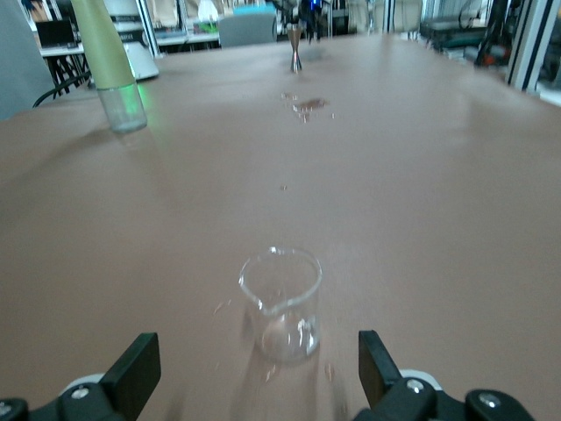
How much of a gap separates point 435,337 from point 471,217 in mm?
157

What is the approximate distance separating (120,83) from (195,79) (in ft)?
1.613

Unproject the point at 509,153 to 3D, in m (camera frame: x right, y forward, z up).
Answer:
(0.298, 0.440, 0.077)

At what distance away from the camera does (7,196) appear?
46.7 cm

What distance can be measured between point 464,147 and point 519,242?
21.1 cm

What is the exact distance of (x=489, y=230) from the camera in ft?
1.024

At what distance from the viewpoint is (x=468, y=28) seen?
49.61 inches

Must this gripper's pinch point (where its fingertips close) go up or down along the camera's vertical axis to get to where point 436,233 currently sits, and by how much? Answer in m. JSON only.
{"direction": "up", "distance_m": 0.039}

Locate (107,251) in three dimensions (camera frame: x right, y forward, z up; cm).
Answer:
(-17.7, 34.1, -4.0)

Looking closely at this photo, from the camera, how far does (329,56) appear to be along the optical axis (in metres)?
1.214

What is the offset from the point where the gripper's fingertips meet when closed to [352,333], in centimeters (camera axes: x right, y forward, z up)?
(5.9, 6.9, -2.4)

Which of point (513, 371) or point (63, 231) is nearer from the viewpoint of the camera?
point (513, 371)

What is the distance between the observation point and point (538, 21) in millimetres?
572

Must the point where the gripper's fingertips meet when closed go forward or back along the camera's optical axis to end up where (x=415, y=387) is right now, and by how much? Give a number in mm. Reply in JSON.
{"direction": "back", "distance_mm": 61}

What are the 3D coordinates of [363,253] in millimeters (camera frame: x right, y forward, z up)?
(72, 303, -37)

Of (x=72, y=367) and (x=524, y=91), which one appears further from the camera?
(x=524, y=91)

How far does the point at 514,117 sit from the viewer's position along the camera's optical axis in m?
0.542

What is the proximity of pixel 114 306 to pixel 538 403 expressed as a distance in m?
0.294

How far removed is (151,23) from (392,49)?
1.177 metres

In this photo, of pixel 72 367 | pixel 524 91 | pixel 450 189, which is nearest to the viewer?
pixel 72 367

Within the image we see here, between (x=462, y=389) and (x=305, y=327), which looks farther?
(x=305, y=327)

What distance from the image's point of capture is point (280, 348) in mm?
229

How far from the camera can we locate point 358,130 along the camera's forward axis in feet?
1.841

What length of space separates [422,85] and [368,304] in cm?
66.6

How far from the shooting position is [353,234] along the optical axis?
32.7 centimetres

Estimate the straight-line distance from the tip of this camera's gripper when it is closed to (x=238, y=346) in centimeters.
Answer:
8.0

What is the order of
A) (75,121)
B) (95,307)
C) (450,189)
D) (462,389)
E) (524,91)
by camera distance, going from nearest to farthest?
(462,389) → (95,307) → (450,189) → (524,91) → (75,121)
